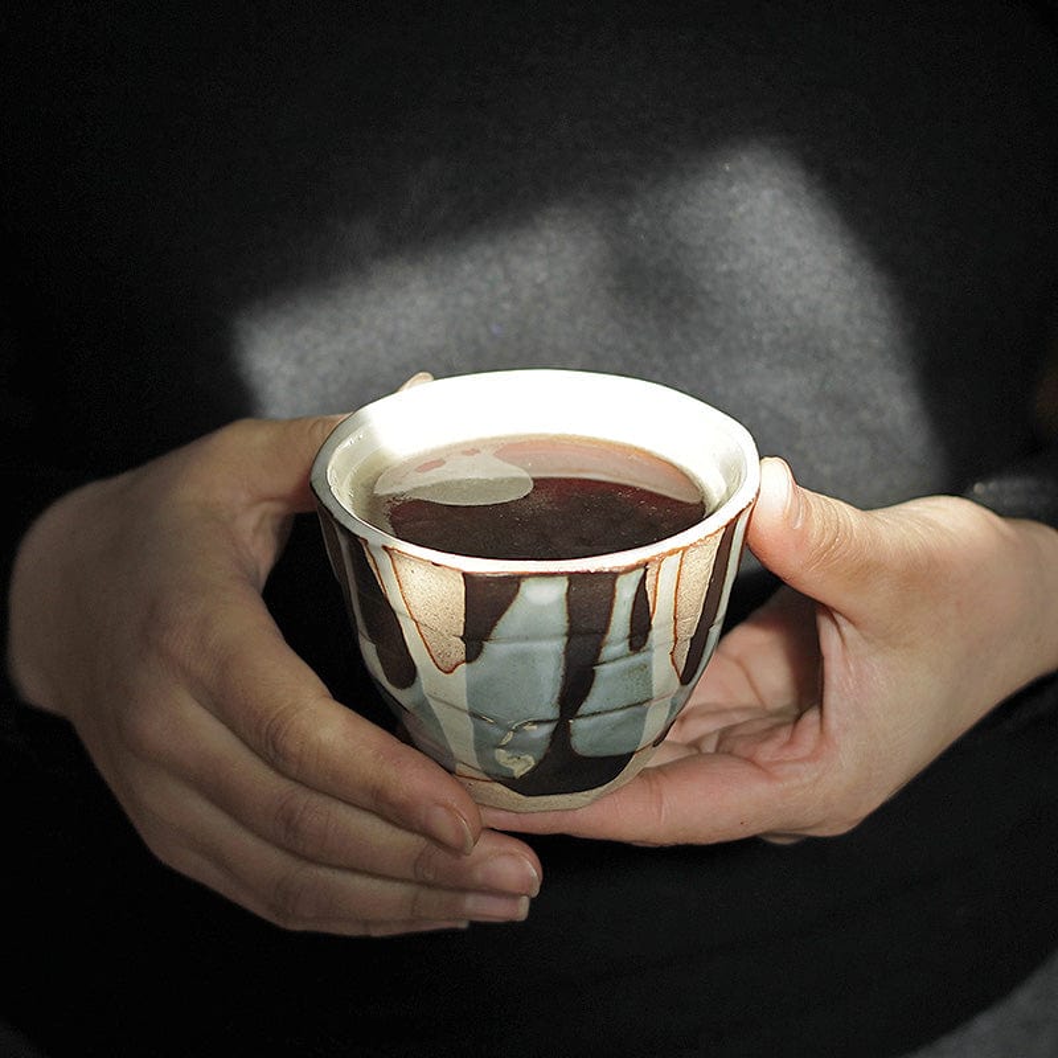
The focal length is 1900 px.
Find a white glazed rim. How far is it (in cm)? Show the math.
Position in the image: (516, 388)
Edge pixels: (314, 463), (758, 471)
Size in pixels = sqrt((758 - 314)**2 + (471 - 463)**2) = 444 px
Physical size ~ 8.8 cm
Distance = focal length * physical size / size in pixels = 1900 * 8.8 / 444 = 37.7 cm
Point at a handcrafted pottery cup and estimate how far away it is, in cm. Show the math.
Position in the image: (538, 623)
Edge pixels: (530, 810), (542, 369)
Size in pixels = sqrt((542 - 530)**2 + (810 - 369)**2) = 441 px
Physical size ~ 8.4 cm
Distance = focal length * physical size / size in pixels = 1900 * 8.4 / 441 = 36.2 cm
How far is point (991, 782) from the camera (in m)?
0.497
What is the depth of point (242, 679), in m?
0.407
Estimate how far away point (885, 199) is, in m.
0.523
